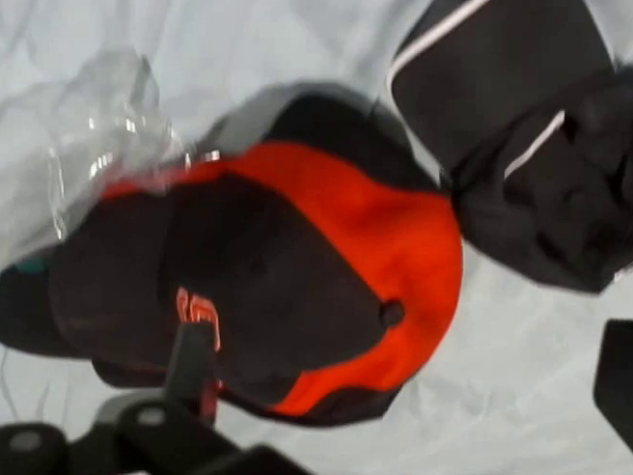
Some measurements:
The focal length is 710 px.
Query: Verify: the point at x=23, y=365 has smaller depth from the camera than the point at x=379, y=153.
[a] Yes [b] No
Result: b
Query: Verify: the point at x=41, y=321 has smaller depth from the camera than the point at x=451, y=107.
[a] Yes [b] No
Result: b
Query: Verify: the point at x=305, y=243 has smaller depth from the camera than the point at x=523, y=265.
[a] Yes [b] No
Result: a
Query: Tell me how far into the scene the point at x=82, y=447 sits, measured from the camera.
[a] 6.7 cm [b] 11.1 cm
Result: b
